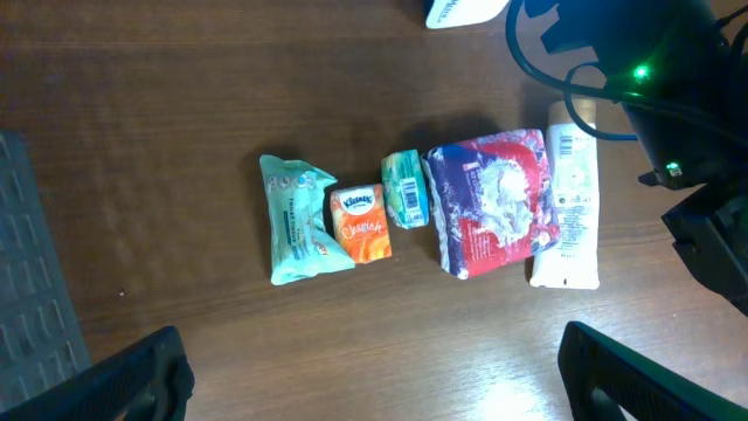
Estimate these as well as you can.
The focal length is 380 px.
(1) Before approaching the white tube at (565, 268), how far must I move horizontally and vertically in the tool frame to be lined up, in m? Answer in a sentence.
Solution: In the gripper's frame, pointing the fingers straight at the white tube at (565, 268) calls for a shift of 0.217 m right and 0.177 m down.
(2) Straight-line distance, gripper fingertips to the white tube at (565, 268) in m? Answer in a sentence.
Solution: The white tube at (565, 268) lies roughly 0.404 m from the fingertips.
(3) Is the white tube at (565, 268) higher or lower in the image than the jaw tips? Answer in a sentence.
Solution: In the image, the white tube at (565, 268) appears higher than the jaw tips.
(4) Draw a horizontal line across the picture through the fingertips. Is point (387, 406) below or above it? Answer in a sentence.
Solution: In the picture, point (387, 406) is below the fingertips.
